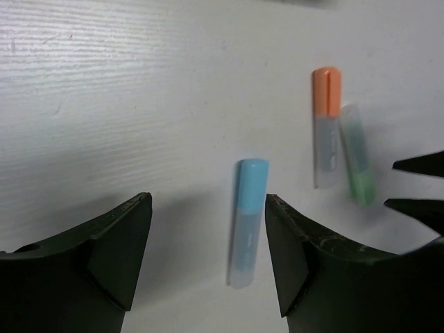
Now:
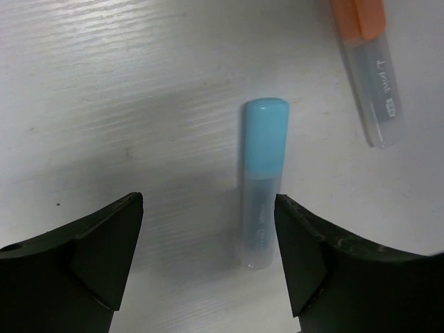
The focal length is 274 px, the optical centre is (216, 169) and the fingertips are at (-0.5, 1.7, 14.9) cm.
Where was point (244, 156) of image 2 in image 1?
[237, 198]
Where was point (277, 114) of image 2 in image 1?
[262, 169]
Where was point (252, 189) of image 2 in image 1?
[242, 222]
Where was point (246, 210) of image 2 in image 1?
[237, 239]
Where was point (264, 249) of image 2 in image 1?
[249, 270]
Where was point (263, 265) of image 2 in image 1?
[247, 283]
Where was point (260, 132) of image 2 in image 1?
[251, 181]
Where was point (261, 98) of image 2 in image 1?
[251, 159]
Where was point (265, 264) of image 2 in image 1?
[248, 283]
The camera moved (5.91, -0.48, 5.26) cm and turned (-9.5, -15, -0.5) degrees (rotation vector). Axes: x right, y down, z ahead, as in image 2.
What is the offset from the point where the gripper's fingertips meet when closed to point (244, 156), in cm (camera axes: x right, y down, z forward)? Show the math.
Match in image 1: (237, 198)
Lens distortion: small
With the camera's turn undone = (237, 198) rotated by (9.5, 15, 0.5) degrees = (312, 153)
Parallax in x = 312 − 244 = 68 px
Pixels from centre = 312 − 216 = 96 px
Depth = (focal length × move right − pixels from centre × move ahead) / parallax = (274 × 5.91 − 96 × 5.26) / 68 = (1619.34 − 504.96) / 68 = 1114.38 / 68 = 16.4 cm
Right of the camera = (x − centre x) × depth / focal length = (244 − 216) × 16.4 / 274 = 1.7 cm
Down from the camera = (y − centre y) × depth / focal length = (156 − 169) × 16.4 / 274 = -0.8 cm
Offset = (right, down, depth) − fingertips = (1.7, -0.8, 16.4) − (-0.5, 1.7, 14.9) = (2.2, -2.5, 1.5) cm
Between the fingers? no
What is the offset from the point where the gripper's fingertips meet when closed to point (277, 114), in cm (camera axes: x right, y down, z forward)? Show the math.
Match in image 1: (262, 169)
Lens distortion: small
With the camera's turn undone = (262, 169) rotated by (9.5, 15, 0.5) degrees = (343, 122)
Parallax in x = 343 − 277 = 66 px
Pixels from centre = 343 − 216 = 127 px
Depth = (focal length × move right − pixels from centre × move ahead) / parallax = (274 × 5.91 − 127 × 5.26) / 66 = (1619.34 − 668.02) / 66 = 951.32 / 66 = 14.4 cm
Right of the camera = (x − centre x) × depth / focal length = (277 − 216) × 14.4 / 274 = 3.2 cm
Down from the camera = (y − centre y) × depth / focal length = (114 − 169) × 14.4 / 274 = -2.9 cm
Offset = (right, down, depth) − fingertips = (3.2, -2.9, 14.4) − (-0.5, 1.7, 14.9) = (3.7, -4.6, -0.5) cm
Between the fingers? no
